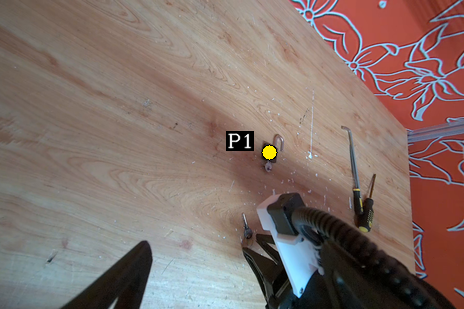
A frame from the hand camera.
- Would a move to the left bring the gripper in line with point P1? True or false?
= false
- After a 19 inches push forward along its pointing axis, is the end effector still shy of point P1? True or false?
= false
